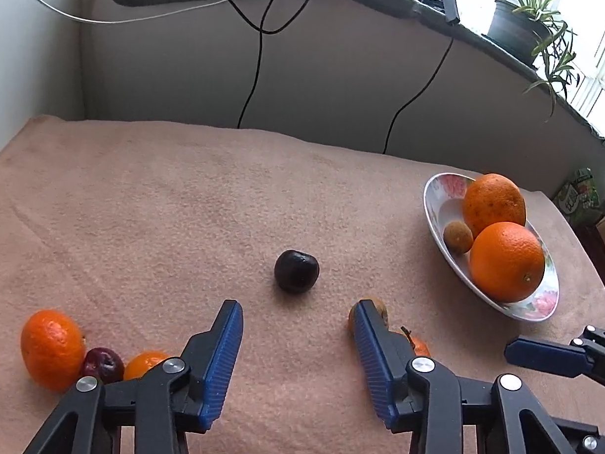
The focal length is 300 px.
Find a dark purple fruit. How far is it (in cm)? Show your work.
Position in the image: (297, 270)
Endpoints: (275, 265), (316, 279)
Span in pixels = sqrt((316 - 275)**2 + (279 - 265)**2) = 43 px
Real span ~ 2.7 cm
Distance from the camera = focal length * real span / span in pixels = 300 * 2.7 / 43 = 18.8 cm
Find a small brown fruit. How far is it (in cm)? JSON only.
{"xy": [459, 238], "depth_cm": 23.6}
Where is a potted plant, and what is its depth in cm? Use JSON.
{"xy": [516, 29], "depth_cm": 38.8}
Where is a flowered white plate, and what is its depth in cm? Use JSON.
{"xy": [445, 189], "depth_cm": 28.1}
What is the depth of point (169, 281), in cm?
17.3
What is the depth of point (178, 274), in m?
0.178
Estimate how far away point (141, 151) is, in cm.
24.2
